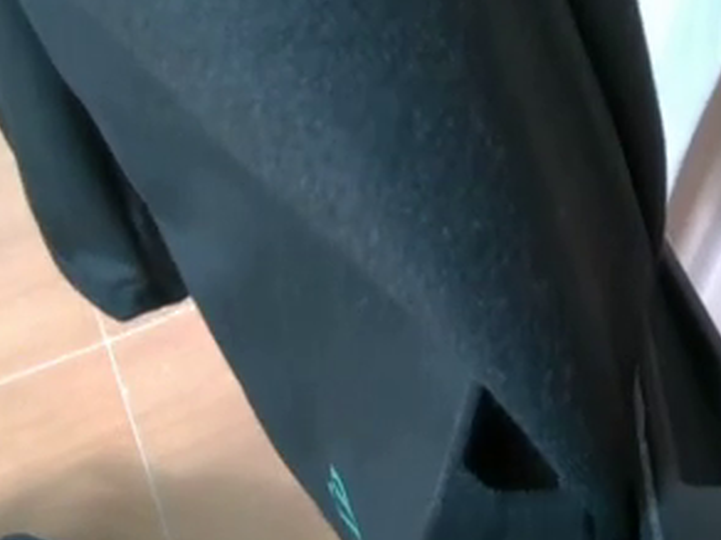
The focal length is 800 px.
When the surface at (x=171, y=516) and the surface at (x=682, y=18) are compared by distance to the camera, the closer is the surface at (x=682, y=18).
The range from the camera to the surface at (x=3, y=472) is 4.3 ft.
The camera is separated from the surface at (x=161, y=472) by 4.2 ft.
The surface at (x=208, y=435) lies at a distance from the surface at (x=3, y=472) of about 1.0 ft.
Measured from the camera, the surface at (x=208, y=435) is 4.3 ft away.
